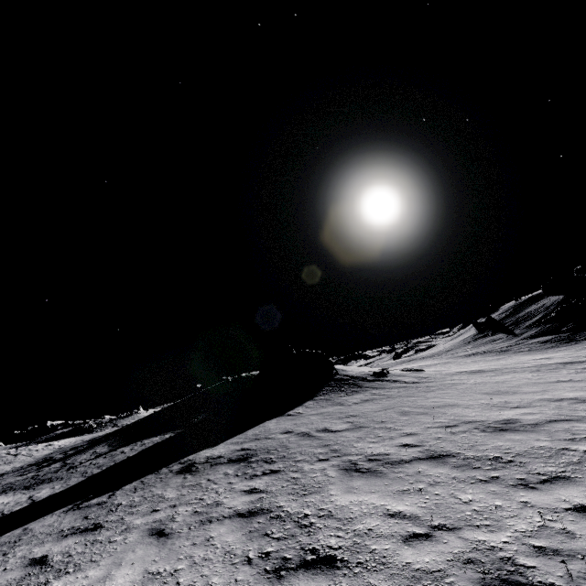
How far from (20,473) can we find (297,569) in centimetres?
2417

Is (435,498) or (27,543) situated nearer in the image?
(435,498)

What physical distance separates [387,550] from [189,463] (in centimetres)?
855

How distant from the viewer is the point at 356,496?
5.37 m

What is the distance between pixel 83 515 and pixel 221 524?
16.2ft

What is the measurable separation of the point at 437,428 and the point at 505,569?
6.23 meters

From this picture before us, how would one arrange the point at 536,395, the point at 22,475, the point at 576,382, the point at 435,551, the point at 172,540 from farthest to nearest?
1. the point at 22,475
2. the point at 576,382
3. the point at 536,395
4. the point at 172,540
5. the point at 435,551

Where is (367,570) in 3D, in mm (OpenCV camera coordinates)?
(879, 3273, 3451)

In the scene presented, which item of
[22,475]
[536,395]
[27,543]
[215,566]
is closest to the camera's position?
[215,566]

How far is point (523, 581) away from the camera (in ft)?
9.60

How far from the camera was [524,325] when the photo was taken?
48906mm

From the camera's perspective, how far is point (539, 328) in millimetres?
42625

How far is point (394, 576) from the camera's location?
329 cm

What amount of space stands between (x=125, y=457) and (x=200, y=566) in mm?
12551

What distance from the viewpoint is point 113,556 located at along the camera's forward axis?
198 inches

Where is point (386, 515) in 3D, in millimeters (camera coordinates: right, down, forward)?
(1458, 3463, 4551)

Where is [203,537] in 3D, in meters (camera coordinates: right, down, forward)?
(-1.52, 4.17, 4.98)

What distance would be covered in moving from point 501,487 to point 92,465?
16.7 m

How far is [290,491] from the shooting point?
6.21 metres

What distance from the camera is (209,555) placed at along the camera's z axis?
14.5 ft

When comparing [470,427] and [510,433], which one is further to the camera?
[470,427]

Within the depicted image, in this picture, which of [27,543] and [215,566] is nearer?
[215,566]

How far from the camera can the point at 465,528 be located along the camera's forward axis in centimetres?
392
